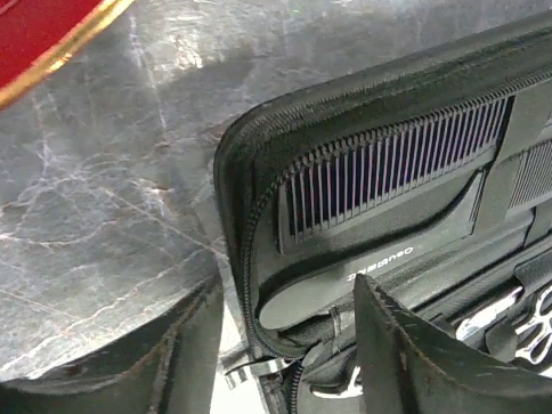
Question: Quick sanity check: the surface at column 370, row 398 more than 2 inches out from the camera?
Answer: Yep.

Question: Quick sanity check: the red plate at column 14, row 14 more than 8 inches out from the camera?
Answer: Nope.

Question: Quick sanity check: the surface at column 37, row 61 more than 1 inch out from the camera?
Answer: Yep.

Question: Quick sanity check: the surface at column 533, row 335 more than 5 inches out from the camera?
Answer: Yep.

Question: Quick sanity check: the surface at column 50, row 41 more than 2 inches out from the camera?
Answer: Yep.

Question: Quick sanity check: the surface at column 219, row 332 more than 3 inches out from the camera?
Answer: Yep.

